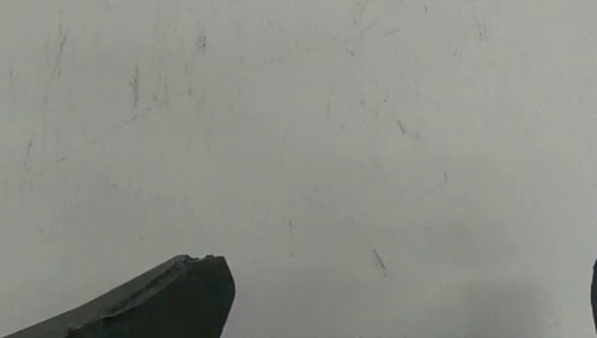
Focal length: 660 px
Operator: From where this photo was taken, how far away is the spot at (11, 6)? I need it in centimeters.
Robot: ~26.4 centimetres
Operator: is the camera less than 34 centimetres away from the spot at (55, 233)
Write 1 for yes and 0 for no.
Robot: 1
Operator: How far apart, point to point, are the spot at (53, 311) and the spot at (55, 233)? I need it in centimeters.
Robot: ~2.6 centimetres
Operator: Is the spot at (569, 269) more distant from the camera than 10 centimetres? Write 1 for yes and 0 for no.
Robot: 1
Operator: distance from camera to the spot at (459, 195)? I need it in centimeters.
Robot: ~21.5 centimetres
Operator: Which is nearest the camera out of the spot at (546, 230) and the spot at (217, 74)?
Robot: the spot at (546, 230)
